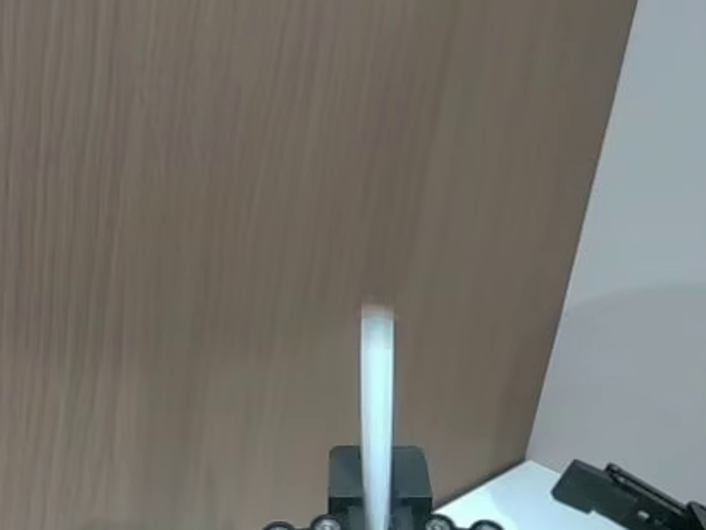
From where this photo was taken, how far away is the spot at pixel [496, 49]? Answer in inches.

19.7 inches.

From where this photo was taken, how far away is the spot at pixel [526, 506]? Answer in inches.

26.9 inches.

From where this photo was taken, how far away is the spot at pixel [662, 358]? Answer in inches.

26.4 inches.

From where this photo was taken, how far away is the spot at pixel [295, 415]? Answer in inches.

16.7 inches.

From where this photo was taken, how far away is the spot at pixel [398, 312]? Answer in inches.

19.1 inches.

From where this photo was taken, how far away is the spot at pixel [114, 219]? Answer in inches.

11.9 inches.

